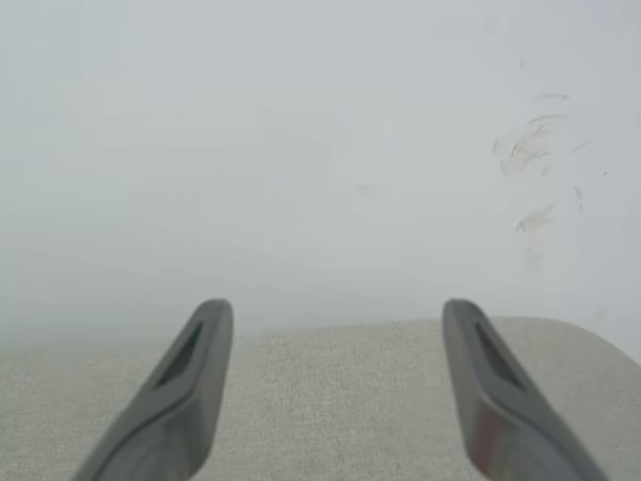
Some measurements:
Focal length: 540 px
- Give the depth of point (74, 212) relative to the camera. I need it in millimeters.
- 597 millimeters.
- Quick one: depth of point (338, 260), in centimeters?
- It's 64.5 centimeters away.
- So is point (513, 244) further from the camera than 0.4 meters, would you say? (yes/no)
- Yes
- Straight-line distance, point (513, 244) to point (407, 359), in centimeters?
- Estimated: 30.2 centimeters.
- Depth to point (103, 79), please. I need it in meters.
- Roughly 0.551 meters from the viewpoint.
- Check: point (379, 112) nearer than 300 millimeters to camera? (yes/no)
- No
